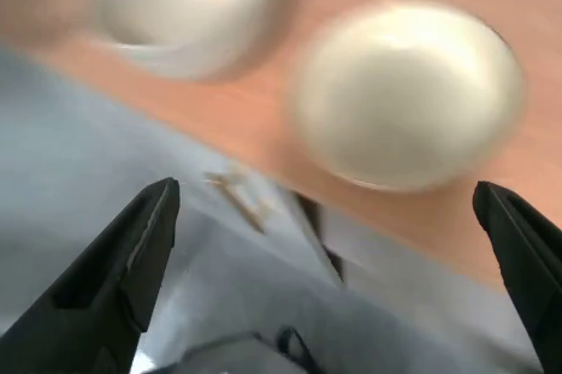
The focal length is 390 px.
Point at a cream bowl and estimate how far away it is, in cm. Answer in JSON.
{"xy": [409, 93], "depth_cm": 27.5}
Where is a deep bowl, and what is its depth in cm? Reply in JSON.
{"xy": [184, 21], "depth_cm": 33.5}
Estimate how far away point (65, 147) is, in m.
0.62
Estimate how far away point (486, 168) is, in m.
0.24
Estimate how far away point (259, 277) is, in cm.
106.9
